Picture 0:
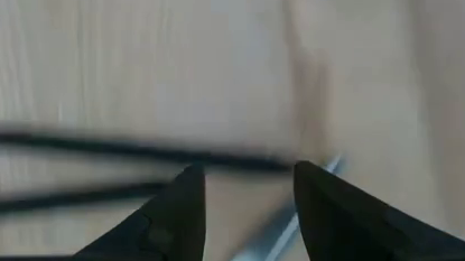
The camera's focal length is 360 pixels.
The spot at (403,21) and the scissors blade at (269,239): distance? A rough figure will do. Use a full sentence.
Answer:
The spot at (403,21) and the scissors blade at (269,239) sit about 10cm from each other.
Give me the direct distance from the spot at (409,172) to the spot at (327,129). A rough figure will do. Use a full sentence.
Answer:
The 3D distance between the spot at (409,172) and the spot at (327,129) comes to 3cm.
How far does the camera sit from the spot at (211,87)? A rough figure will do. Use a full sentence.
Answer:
Along the camera's viewing axis, the spot at (211,87) is 15cm out.
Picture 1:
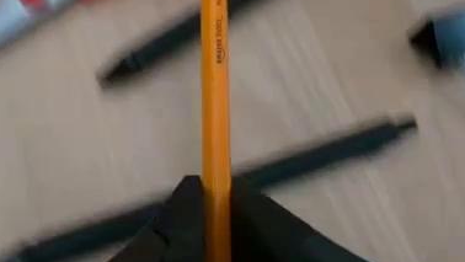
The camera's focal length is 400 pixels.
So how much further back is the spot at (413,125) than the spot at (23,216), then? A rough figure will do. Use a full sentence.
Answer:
Along the depth axis, the spot at (413,125) lies beyond the spot at (23,216) by 4cm.
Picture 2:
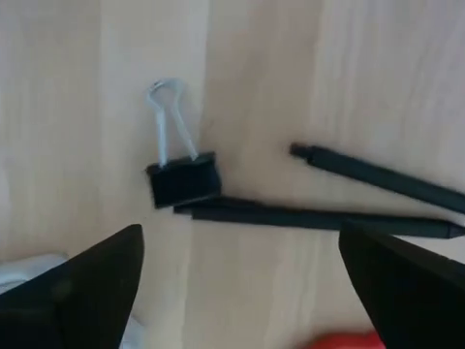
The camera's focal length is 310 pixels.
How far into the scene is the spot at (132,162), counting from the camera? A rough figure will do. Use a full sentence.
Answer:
Looking through the camera, the spot at (132,162) is about 15cm away.
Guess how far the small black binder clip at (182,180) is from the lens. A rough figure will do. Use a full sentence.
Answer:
The small black binder clip at (182,180) appears at a camera distance of 14cm.
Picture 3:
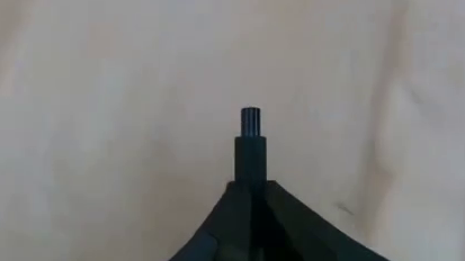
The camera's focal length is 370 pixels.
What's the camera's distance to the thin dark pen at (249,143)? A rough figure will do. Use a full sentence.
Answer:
The depth of the thin dark pen at (249,143) is 11cm.
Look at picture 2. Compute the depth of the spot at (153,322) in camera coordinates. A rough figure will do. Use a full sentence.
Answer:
The camera is separated from the spot at (153,322) by 17cm.
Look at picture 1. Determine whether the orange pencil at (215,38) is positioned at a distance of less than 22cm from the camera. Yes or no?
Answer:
Yes
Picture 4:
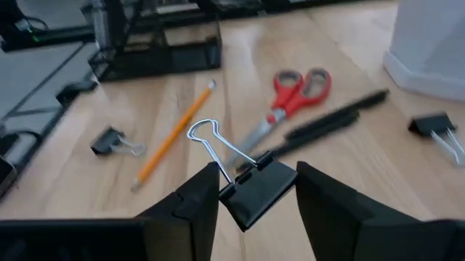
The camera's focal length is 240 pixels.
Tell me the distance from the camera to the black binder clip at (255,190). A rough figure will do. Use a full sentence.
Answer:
The black binder clip at (255,190) appears at a camera distance of 10cm.
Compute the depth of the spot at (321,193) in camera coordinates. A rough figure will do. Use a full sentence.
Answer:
The camera is separated from the spot at (321,193) by 7cm.
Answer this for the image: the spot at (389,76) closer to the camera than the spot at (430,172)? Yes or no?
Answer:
No
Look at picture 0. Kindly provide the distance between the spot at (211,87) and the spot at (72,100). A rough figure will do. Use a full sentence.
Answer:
The spot at (211,87) and the spot at (72,100) sit about 6cm from each other.
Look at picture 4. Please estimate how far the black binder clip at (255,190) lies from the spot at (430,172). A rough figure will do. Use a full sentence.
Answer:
The spot at (430,172) lies at a distance from the black binder clip at (255,190) of about 19cm.
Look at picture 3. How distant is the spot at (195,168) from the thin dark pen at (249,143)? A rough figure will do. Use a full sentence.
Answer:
Taking depth into account, the thin dark pen at (249,143) and the spot at (195,168) are 3cm apart.
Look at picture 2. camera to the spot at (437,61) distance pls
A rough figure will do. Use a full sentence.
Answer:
The picture puts the spot at (437,61) at a depth of 14cm.
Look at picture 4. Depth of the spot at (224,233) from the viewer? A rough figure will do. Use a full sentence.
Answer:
The estimated depth of the spot at (224,233) from the camera is 18cm.
